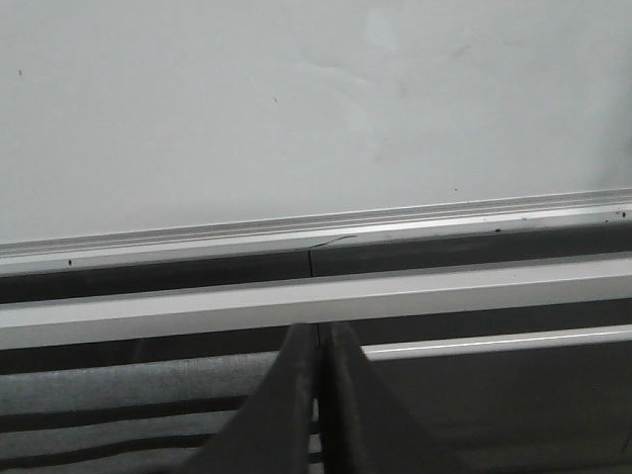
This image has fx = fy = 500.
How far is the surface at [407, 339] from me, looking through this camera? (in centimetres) I'd estimate 32.7 cm.
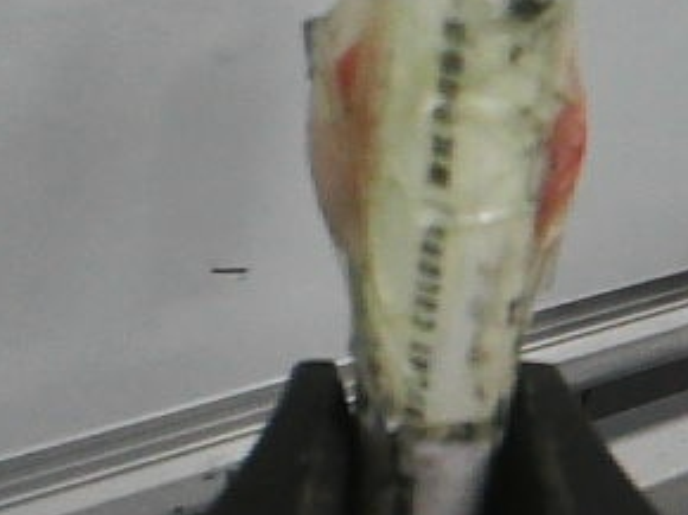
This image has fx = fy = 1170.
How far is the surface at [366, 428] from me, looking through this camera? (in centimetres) I'd estimate 10.5 cm.
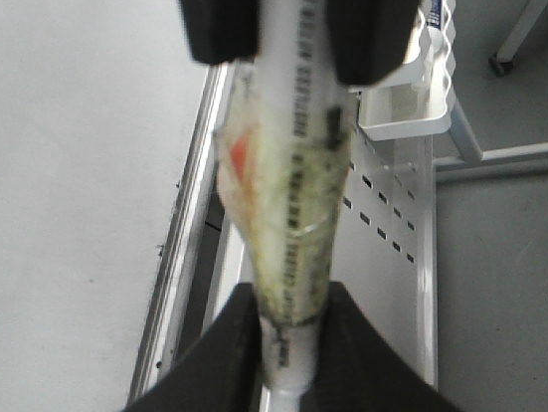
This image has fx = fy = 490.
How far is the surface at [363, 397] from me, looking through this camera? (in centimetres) I'd estimate 7.1 cm.
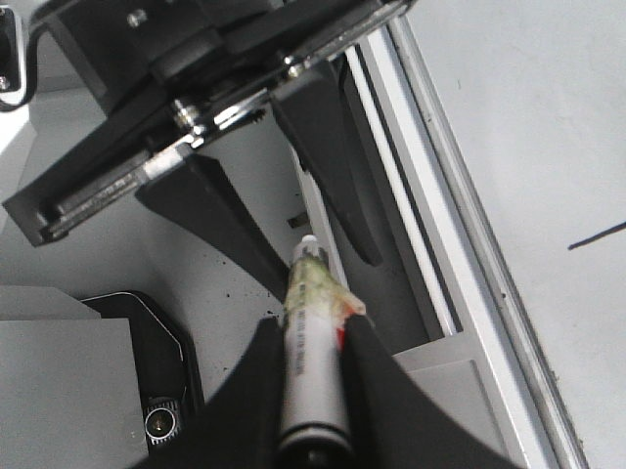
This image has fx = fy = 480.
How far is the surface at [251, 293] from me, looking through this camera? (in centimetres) I'd estimate 111.1 cm.
